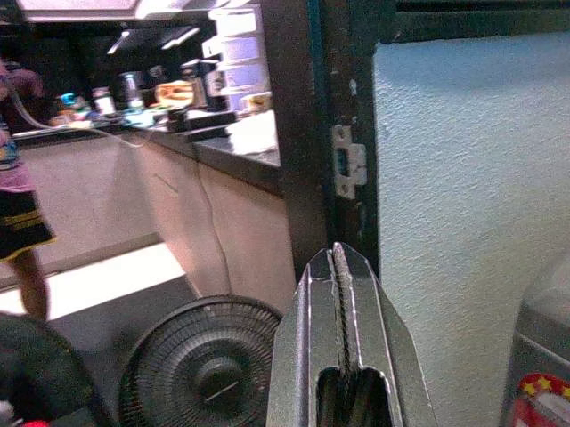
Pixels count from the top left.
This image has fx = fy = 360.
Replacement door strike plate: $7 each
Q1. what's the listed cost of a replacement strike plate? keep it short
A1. $7 each

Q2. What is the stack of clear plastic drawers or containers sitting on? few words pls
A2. on the dark countertop

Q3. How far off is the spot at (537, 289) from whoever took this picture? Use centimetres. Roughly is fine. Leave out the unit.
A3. 32

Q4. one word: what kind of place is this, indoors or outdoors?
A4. Indoors

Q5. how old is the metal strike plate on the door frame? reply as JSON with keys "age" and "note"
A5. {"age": null, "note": "can't tell age from the photo"}

